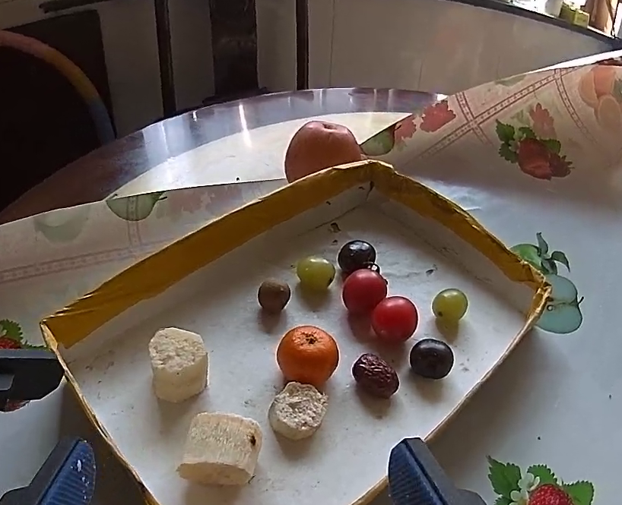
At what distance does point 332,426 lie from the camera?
9.76 inches

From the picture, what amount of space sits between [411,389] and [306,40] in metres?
1.133

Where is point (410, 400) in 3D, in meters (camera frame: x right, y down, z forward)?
(0.062, 0.086, 0.266)

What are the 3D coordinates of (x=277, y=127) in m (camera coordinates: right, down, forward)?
(-0.042, -0.168, 0.614)

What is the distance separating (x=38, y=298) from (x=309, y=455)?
0.222m

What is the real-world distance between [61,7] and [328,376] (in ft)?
3.977

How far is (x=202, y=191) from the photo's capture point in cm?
39.4

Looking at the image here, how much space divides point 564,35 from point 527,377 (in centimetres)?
155.2

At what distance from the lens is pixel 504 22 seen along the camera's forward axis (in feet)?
4.226

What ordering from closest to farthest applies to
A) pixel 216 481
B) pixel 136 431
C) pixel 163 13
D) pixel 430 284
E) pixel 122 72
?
pixel 216 481
pixel 136 431
pixel 430 284
pixel 163 13
pixel 122 72

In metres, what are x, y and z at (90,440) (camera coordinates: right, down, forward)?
(-0.122, 0.104, 0.225)

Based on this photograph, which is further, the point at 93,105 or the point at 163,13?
the point at 93,105

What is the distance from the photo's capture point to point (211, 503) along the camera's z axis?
204mm

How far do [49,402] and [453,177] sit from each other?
1.311 ft

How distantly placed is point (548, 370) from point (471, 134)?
265 mm

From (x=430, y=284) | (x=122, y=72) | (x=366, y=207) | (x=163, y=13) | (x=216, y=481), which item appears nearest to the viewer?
(x=216, y=481)

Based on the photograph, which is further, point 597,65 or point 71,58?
point 71,58

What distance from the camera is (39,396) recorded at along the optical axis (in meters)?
0.125

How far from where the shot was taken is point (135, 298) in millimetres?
277

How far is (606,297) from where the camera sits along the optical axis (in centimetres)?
33.5

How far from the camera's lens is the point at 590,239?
37.8cm

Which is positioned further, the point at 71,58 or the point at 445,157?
the point at 71,58

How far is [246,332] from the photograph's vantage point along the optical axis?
0.295 m
